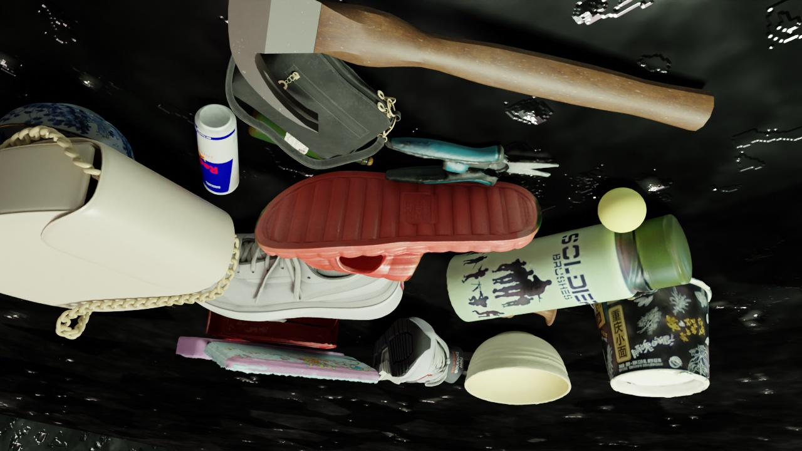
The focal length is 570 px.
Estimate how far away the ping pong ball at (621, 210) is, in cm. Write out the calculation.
Opposite edges: (597, 210), (646, 210)
Real size across the view ≈ 4.4 cm
Size in the image = 646 - 597 = 49 px
Depth = focal length * real size / size in the image = 570 * 4.4 / 49 = 51.2 cm
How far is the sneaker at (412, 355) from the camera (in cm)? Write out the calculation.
Opposite edges: (373, 356), (463, 356)
Real size across the view ≈ 13.5 cm
Size in the image = 463 - 373 = 90 px
Depth = focal length * real size / size in the image = 570 * 13.5 / 90 = 85.5 cm
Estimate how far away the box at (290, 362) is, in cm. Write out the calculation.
Opposite edges: (176, 349), (378, 372)
Real size across the view ≈ 24.7 cm
Size in the image = sqrt((378 - 176)^2 + (372 - 349)^2) = 203 px
Depth = focal length * real size / size in the image = 570 * 24.7 / 203 = 69.4 cm
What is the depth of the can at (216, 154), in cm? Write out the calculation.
Opposite edges: (214, 103), (219, 195)
Real size across the view ≈ 7.9 cm
Size in the image = sqrt((219 - 214)^2 + (195 - 103)^2) = 92 px
Depth = focal length * real size / size in the image = 570 * 7.9 / 92 = 48.9 cm
